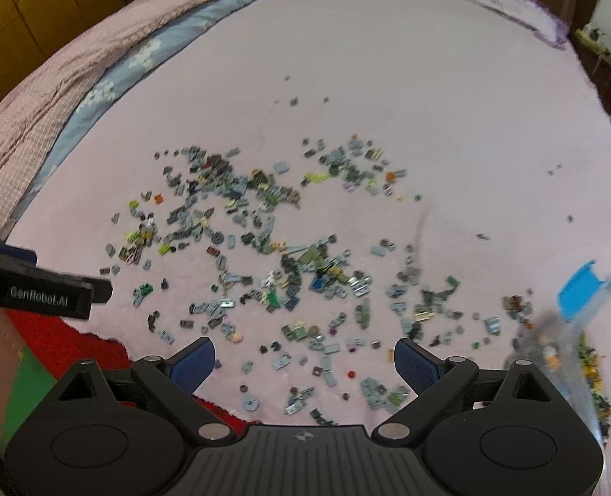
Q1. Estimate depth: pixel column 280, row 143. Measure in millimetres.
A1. 436 millimetres from the camera.

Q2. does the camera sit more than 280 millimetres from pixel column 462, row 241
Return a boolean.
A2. true

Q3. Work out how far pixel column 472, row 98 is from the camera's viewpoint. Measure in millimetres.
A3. It's about 504 millimetres away.

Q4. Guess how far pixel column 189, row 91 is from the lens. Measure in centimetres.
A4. Around 53.3 centimetres.

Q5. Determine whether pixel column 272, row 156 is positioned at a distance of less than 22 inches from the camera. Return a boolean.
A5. true

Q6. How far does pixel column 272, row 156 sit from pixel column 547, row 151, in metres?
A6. Roughly 0.530 metres in a straight line.

